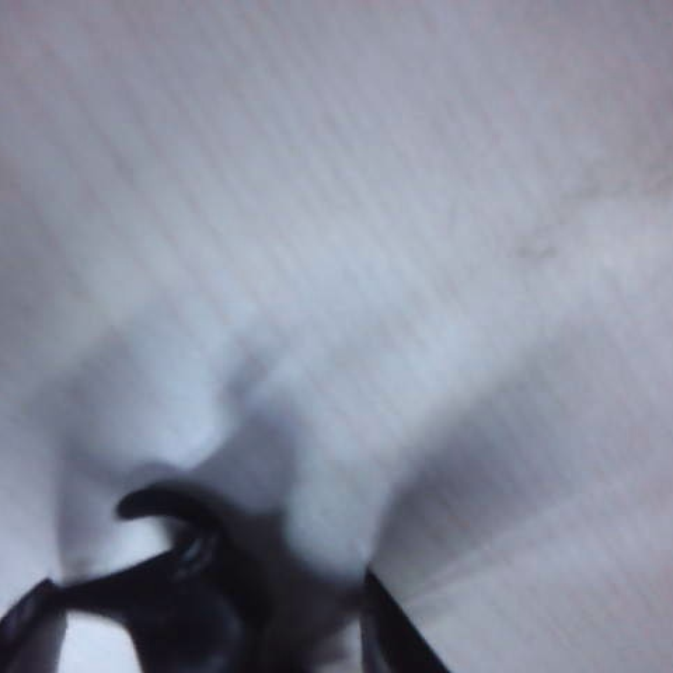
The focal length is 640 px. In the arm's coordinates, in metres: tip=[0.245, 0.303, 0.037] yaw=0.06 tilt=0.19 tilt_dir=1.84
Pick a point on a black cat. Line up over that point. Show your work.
Black cat: pixel (187, 589)
Going straight down, the gripper lands at: (217, 577)
Offset right in the picture ~ -0.004 m
Offset up in the picture ~ -0.002 m
Picture right, in the arm's axes = (cos(yaw), sin(yaw)) = (cos(0.06), sin(0.06)) = (0.998, 0.060)
Picture up, in the arm's axes = (-sin(yaw), cos(yaw)) = (-0.060, 0.998)
Move = offset right * picture right + offset up * picture up = -0.004 * (0.998, 0.060) + (-0.002) * (-0.060, 0.998) = (-0.004, -0.002) m
Goal = tip + move = (0.245, 0.303) + (-0.004, -0.002) = (0.241, 0.301) m
Length of the move = sqrt((-0.004)**2 + (-0.002)**2) = 0.004 m
Lined up before the move (within 0.02 m)? 0.004 < 0.02, so yes
